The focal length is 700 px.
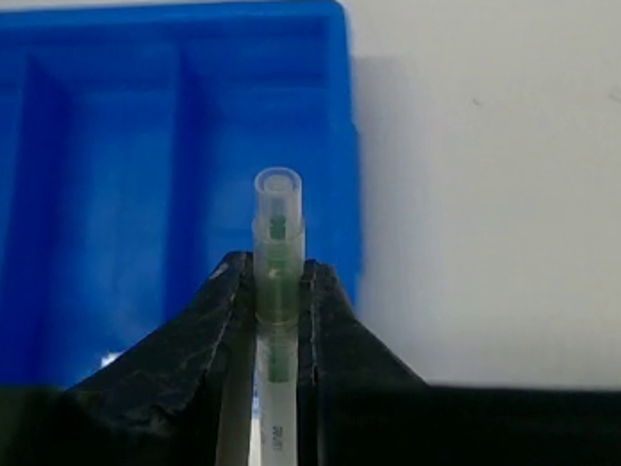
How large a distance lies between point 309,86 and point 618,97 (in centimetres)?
18.6

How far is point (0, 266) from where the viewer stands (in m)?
0.351

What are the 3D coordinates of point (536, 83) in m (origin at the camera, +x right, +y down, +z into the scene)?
(0.138, -0.092, 0.423)

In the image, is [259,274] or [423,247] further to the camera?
[423,247]

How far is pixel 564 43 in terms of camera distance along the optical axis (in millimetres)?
429

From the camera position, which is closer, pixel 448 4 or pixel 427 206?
pixel 427 206

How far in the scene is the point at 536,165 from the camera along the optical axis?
409mm

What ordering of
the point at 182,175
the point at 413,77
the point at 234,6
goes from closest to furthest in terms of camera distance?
1. the point at 234,6
2. the point at 182,175
3. the point at 413,77

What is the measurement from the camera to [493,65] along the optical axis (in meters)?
0.428

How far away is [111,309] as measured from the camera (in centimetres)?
39.6

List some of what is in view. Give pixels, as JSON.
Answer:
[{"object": "thin clear pen", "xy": [275, 209]}]

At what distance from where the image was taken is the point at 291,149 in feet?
1.363

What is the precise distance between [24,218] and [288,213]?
28.3 cm

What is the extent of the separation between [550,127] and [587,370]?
0.464 ft

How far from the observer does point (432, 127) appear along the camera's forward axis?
1.373ft

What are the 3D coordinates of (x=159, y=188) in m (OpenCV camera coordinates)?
(-0.089, -0.027, 0.413)

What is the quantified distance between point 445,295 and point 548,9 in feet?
0.645

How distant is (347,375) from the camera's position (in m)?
0.086
